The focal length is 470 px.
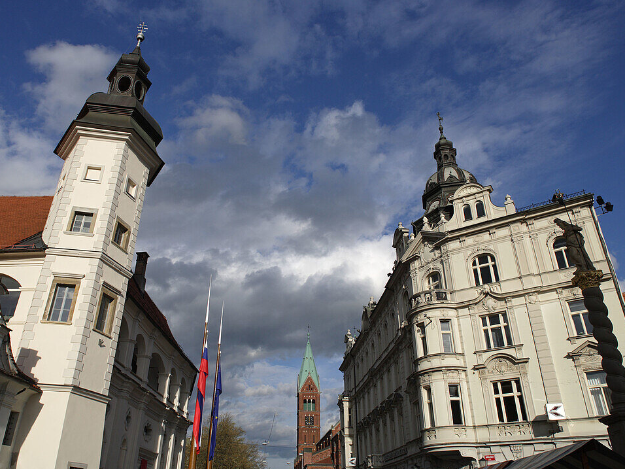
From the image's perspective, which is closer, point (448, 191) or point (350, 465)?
point (448, 191)

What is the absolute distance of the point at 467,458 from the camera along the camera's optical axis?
2465 centimetres

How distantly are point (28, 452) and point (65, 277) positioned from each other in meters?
6.69

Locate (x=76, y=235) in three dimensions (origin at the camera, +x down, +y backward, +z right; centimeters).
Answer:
(3, -2048, -1047)

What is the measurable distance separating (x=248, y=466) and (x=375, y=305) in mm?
37097

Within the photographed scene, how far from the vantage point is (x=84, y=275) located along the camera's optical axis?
64.2 feet

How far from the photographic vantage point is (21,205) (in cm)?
2740

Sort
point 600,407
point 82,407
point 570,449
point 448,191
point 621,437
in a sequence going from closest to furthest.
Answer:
point 570,449
point 621,437
point 82,407
point 600,407
point 448,191

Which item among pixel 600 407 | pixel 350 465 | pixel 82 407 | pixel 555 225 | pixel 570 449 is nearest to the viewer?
pixel 570 449

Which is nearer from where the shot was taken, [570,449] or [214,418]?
[570,449]

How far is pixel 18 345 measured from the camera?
703 inches

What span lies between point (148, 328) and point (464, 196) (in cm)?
2206

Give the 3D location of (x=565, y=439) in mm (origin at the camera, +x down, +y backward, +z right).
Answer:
(9774, -22795, 12084)

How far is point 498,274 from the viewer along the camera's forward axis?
27991 millimetres

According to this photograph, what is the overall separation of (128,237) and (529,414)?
72.5 feet

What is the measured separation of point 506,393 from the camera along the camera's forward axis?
82.9 feet

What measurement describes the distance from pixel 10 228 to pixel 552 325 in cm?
2880

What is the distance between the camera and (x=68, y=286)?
63.7 feet

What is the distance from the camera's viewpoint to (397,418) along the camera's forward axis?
107 ft

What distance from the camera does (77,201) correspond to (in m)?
21.4

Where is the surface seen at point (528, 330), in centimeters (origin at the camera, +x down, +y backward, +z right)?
(521, -2582, 1170)

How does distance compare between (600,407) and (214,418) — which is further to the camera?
(600,407)

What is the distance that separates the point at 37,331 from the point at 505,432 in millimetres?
22463
